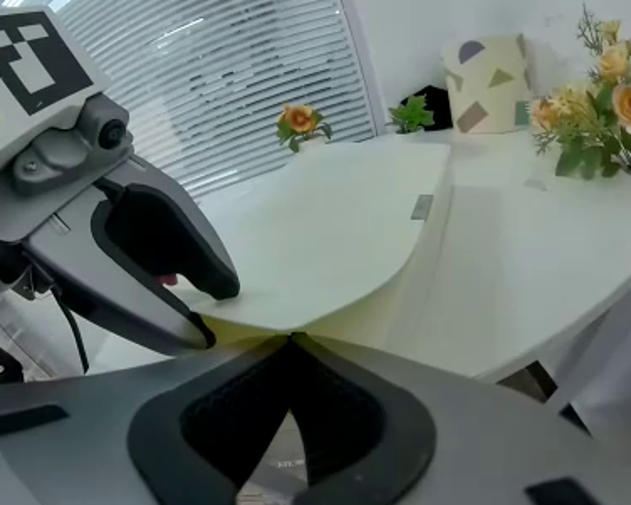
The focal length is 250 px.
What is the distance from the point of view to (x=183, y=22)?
16.34 inches

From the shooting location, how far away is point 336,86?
0.56 meters

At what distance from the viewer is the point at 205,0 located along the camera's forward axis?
0.40 meters

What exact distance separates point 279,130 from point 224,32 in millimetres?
314

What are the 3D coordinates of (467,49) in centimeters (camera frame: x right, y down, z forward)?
(29.1, -35.5, 34.0)

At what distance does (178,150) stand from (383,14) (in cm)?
64.2

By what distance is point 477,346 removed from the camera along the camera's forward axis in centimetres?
15.1

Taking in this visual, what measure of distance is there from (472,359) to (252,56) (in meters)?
0.70

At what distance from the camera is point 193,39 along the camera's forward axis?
0.45 m

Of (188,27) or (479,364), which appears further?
(188,27)

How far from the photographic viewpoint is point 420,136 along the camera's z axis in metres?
0.42

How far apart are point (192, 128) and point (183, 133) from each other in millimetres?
28

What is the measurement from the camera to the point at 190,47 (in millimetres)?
454

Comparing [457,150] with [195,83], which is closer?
[457,150]

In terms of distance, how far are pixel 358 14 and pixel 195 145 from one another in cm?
53.9

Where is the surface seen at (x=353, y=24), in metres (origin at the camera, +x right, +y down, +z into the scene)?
(0.104, -0.539, 0.459)

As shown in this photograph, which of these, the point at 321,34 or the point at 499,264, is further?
the point at 321,34

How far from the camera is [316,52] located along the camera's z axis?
1.679 ft

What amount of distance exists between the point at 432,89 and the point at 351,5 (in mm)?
292

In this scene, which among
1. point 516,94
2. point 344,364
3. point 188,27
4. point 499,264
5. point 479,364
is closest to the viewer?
point 344,364

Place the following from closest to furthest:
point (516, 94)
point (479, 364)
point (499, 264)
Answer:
point (479, 364) → point (499, 264) → point (516, 94)

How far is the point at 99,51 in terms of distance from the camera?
39.4 cm

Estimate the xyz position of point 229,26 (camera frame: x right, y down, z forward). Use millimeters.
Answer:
(-205, -546, 444)
